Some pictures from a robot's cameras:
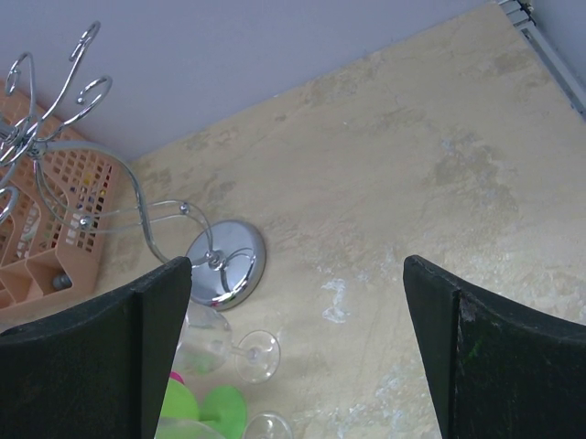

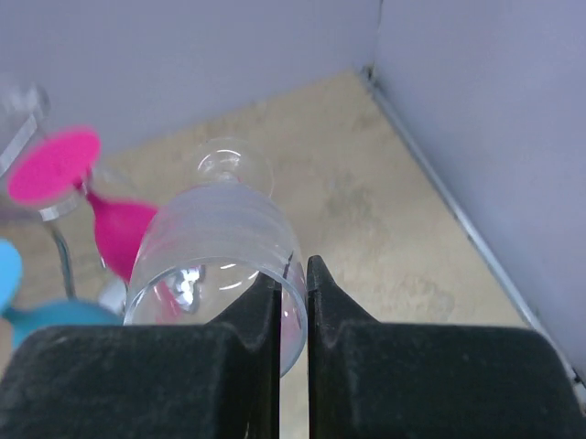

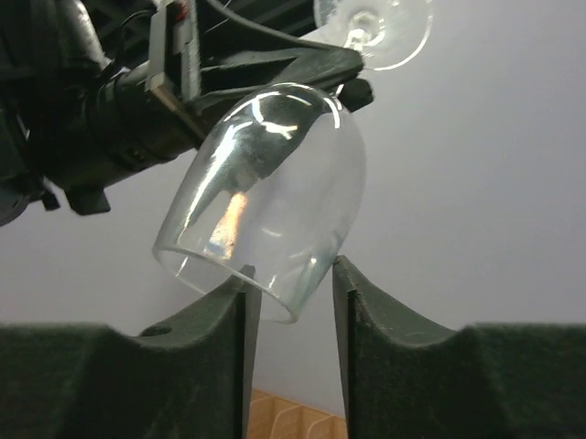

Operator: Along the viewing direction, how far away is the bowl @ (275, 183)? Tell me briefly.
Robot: The distance from the camera to the bowl @ (275, 183) is 155 mm.
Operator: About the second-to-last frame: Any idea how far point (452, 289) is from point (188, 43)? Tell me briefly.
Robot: A straight line from point (452, 289) to point (188, 43) would be 583 mm long.
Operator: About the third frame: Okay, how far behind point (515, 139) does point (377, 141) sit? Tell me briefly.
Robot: Subtracting the depth of point (515, 139) from that of point (377, 141) gives 169 mm.
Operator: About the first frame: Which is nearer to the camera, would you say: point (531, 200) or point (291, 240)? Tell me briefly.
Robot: Of point (531, 200) and point (291, 240), the camera is closer to point (531, 200).
